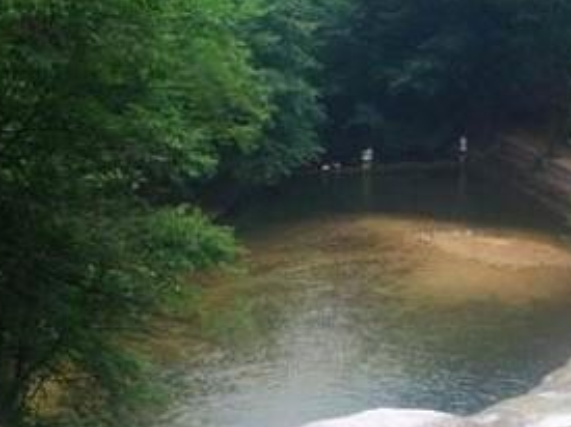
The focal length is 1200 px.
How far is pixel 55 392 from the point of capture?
1626 cm

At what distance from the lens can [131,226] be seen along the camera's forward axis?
11.6 meters

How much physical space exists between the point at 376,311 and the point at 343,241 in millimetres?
6942

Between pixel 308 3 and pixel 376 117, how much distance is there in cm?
645

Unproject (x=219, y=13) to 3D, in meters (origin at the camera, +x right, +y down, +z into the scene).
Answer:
(-0.66, -2.00, 12.02)

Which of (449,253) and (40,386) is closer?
(40,386)

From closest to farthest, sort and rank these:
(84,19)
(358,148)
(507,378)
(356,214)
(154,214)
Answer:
(84,19) → (154,214) → (507,378) → (356,214) → (358,148)

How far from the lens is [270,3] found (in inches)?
1373

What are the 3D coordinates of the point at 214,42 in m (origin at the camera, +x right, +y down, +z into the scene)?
(-0.72, -1.76, 12.34)

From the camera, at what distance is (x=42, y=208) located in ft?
34.6

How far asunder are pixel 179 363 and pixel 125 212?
777 centimetres

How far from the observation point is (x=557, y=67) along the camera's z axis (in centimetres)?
4079

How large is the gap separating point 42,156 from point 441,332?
1160 centimetres

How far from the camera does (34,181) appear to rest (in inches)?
418

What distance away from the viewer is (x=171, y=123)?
37.2 feet

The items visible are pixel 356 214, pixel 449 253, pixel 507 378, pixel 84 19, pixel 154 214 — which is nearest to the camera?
pixel 84 19

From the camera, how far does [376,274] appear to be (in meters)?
25.3

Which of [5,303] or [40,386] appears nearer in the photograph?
[5,303]

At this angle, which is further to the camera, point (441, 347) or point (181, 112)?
point (441, 347)

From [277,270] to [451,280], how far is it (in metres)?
3.85

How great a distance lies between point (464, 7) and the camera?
41630mm

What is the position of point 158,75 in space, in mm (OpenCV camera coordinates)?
(-1148, -1252, 10907)

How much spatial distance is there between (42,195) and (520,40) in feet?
105
